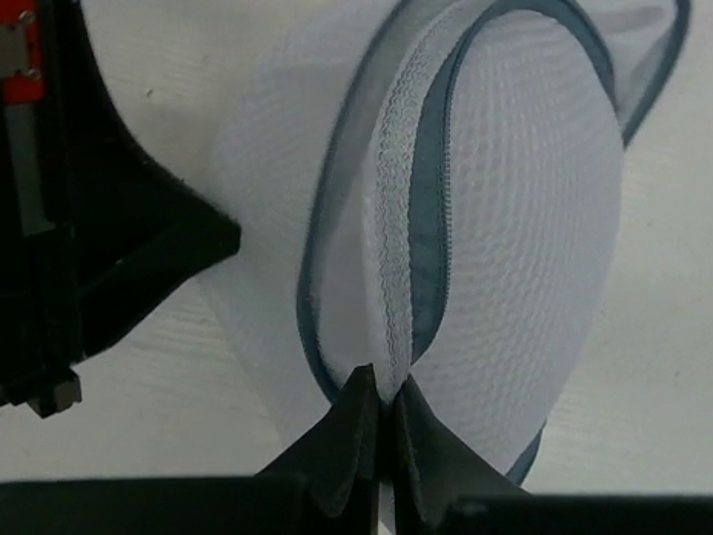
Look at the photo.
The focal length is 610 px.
[request] camera to the spot at x=71, y=411 distance pls
(Unit: cm)
[reply] about 26.7 centimetres
[request] what is distance of the spot at x=656, y=71 to the camera
(Unit: cm)
[reply] about 24.0 centimetres
[request] What's the z-distance of the spot at x=500, y=157 from the camera? (Unit: cm)
[reply] about 17.8 centimetres
[request] So how far away from us is the spot at x=659, y=94 in this picture? (Unit: cm)
[reply] about 24.1 centimetres
[request] Camera-wise, the spot at x=449, y=477 or the spot at x=663, y=76, which is closer?
[reply] the spot at x=449, y=477
